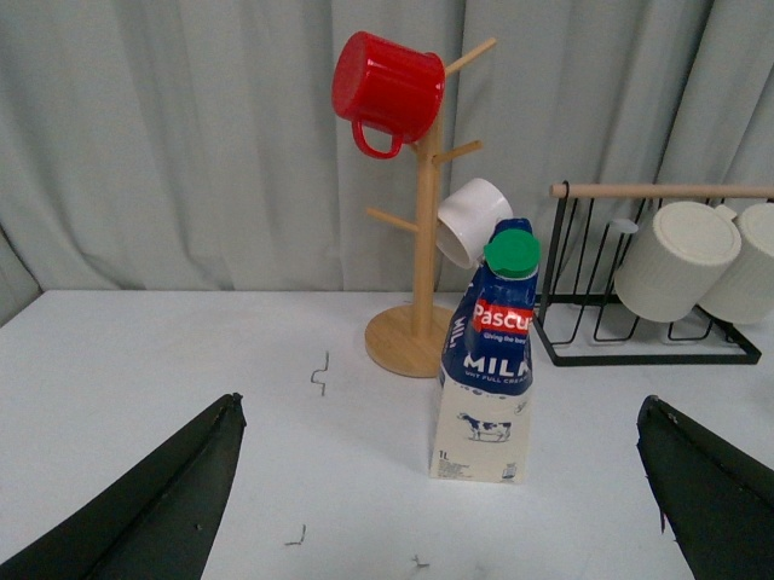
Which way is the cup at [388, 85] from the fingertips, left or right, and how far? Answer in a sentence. The lateral move that lines the hand up with the cup at [388, 85] is 0.007m to the left.
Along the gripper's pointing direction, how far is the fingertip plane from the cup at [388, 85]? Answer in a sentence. The forward offset of the cup at [388, 85] from the gripper's fingertips along the approach axis is 0.316m.
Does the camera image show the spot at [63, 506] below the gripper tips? Yes.
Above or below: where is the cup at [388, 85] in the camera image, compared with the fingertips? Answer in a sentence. In the camera image, the cup at [388, 85] is above the fingertips.
